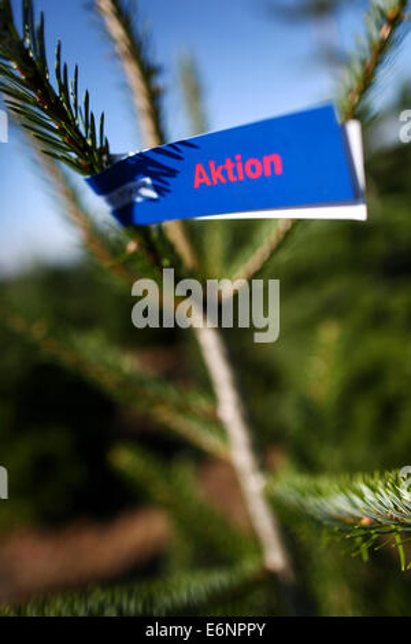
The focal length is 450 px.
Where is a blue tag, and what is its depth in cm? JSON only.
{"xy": [241, 174], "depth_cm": 15.5}
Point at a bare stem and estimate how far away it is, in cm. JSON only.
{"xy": [243, 451], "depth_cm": 28.1}
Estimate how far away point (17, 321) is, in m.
0.29
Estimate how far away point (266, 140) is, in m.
0.15
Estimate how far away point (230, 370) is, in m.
0.26
